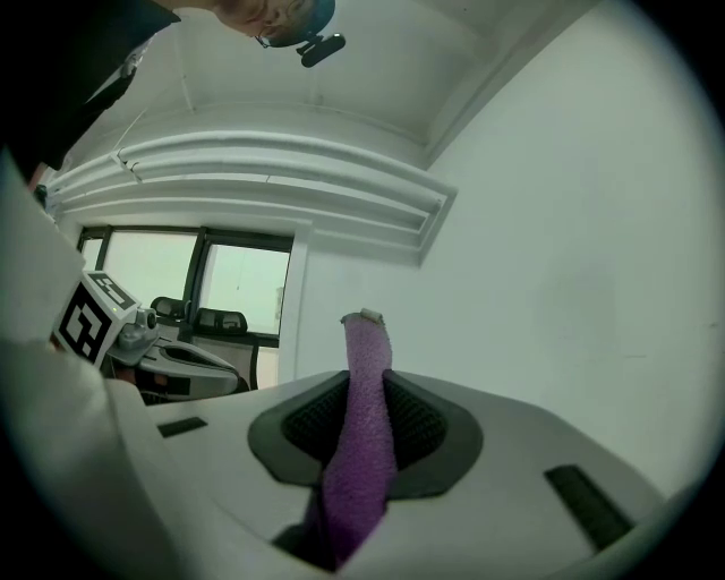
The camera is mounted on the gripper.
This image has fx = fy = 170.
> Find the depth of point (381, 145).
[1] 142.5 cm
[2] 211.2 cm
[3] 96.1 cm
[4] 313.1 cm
[1] 142.5 cm
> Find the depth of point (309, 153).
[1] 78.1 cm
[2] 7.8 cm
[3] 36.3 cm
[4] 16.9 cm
[1] 78.1 cm
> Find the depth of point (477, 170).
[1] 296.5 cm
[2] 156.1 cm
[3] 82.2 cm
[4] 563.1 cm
[3] 82.2 cm
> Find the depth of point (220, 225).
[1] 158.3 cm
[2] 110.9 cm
[2] 110.9 cm
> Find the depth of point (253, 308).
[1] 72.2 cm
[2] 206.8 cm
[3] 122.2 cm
[3] 122.2 cm
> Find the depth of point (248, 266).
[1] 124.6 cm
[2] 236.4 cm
[1] 124.6 cm
